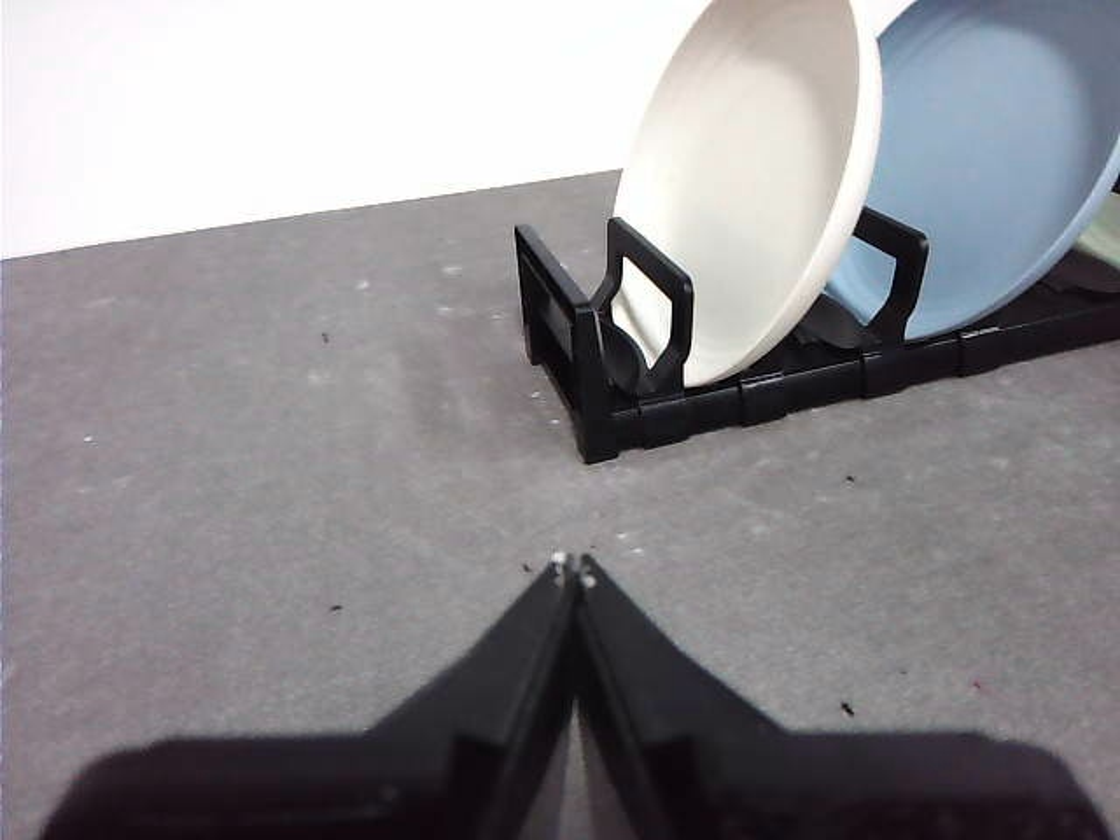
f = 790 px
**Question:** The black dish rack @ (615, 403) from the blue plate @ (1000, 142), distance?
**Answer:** Measured in 3D, the distance from the black dish rack @ (615, 403) to the blue plate @ (1000, 142) is 23.8 cm.

